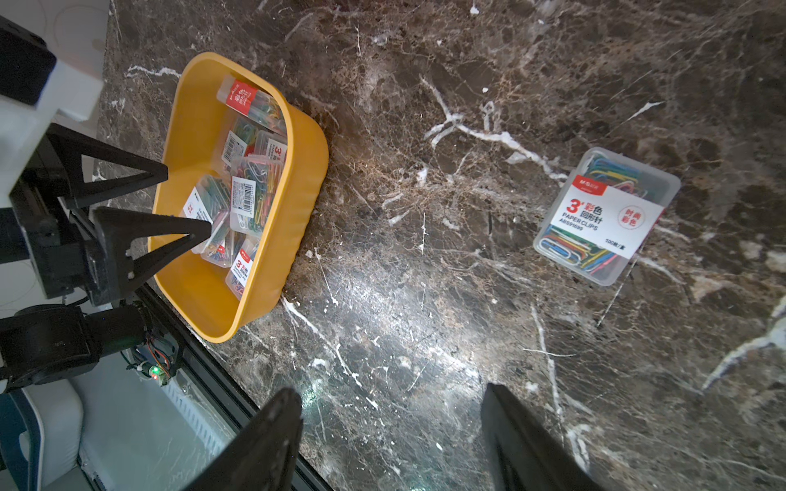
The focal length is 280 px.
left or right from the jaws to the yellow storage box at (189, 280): Left
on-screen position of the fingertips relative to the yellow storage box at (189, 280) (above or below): Below
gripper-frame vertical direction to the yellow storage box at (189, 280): Down
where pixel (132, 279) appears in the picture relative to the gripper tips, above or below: Above
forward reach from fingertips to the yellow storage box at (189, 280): 8.3 inches
